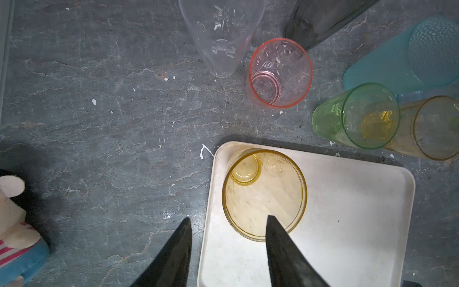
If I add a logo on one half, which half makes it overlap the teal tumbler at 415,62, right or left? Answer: Right.
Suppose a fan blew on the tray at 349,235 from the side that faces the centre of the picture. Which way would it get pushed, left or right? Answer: Right.
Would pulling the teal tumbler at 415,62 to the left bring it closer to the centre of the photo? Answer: Yes.
